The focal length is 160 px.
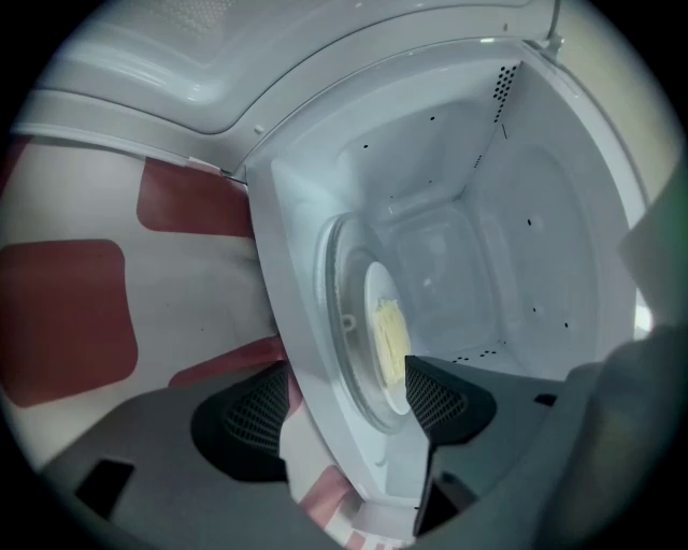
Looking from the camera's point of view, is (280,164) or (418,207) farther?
(418,207)

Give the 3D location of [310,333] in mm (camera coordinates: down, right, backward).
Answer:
(29, -19, -83)

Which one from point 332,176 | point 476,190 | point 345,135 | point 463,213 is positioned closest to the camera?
point 345,135

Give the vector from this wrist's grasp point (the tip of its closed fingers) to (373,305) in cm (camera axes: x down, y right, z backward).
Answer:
(-3.3, 1.4, -1.5)

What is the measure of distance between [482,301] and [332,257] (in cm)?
29.0

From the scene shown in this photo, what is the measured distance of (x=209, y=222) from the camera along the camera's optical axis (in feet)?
0.275

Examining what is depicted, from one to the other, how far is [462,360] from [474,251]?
7.59 inches

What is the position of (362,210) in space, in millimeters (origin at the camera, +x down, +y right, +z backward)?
(-98, 24, -216)

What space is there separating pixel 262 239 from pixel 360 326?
0.085 meters

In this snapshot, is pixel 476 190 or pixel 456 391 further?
pixel 476 190

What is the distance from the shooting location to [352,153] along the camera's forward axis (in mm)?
109

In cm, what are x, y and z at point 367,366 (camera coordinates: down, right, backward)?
(6.1, 1.5, -10.4)

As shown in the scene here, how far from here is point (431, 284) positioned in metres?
0.282

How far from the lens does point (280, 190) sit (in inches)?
3.44

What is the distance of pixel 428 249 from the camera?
27.9 cm

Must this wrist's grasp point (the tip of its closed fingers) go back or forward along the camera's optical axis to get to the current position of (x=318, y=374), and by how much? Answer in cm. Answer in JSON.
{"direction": "back", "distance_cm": 2.7}

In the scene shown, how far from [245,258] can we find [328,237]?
0.061m

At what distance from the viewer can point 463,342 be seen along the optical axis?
10.11 inches

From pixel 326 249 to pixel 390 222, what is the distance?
0.221 m

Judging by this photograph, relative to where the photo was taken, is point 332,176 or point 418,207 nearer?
point 332,176

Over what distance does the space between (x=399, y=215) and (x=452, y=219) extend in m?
0.097

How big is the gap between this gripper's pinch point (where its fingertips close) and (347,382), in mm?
26

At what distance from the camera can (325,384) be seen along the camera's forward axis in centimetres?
8.3

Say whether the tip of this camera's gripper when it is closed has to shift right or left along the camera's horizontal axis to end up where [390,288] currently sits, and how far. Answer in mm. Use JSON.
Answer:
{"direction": "right", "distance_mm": 44}

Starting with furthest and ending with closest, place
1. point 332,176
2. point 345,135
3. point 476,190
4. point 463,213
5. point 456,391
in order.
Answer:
1. point 463,213
2. point 476,190
3. point 332,176
4. point 345,135
5. point 456,391

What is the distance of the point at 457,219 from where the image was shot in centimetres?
24.7

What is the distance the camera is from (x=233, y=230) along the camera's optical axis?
0.326ft
